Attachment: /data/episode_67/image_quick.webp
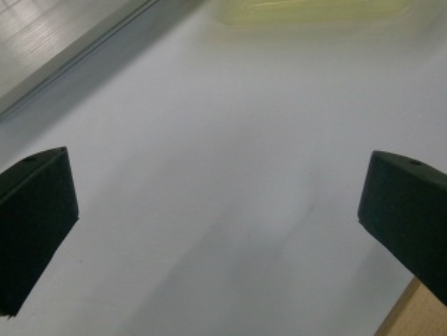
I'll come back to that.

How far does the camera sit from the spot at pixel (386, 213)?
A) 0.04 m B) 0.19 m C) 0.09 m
C
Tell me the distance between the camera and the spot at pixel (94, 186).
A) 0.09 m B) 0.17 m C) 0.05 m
B
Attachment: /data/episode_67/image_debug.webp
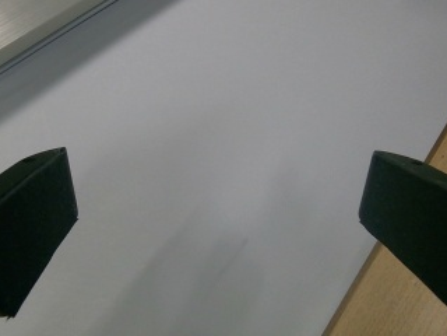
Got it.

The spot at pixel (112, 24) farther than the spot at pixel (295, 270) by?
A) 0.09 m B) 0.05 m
A
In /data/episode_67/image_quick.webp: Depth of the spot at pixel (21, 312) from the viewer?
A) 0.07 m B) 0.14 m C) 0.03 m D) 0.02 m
B
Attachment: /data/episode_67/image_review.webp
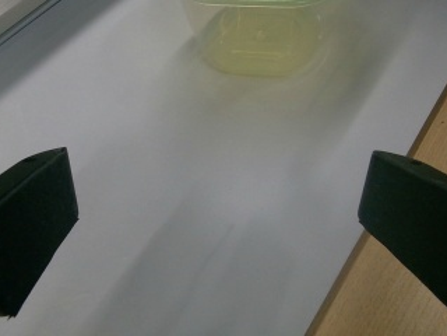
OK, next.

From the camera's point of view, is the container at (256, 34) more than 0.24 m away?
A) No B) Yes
A
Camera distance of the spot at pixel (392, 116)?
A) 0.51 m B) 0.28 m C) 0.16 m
C
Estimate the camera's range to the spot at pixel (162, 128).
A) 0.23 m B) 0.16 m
B
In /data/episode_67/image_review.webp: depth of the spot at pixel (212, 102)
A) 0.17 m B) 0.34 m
A
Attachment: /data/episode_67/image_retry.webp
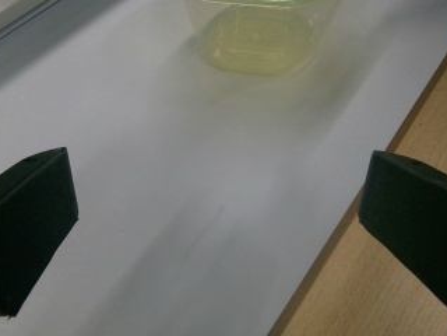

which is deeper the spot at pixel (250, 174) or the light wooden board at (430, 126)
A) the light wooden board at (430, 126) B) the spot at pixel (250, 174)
A
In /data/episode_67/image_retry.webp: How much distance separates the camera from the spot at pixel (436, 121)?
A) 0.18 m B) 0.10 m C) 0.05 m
A
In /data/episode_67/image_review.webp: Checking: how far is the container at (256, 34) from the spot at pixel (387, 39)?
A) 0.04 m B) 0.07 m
B
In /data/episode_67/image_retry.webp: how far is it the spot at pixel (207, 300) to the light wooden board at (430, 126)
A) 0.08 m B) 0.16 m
B
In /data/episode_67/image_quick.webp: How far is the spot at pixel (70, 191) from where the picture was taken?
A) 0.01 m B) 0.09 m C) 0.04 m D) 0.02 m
B
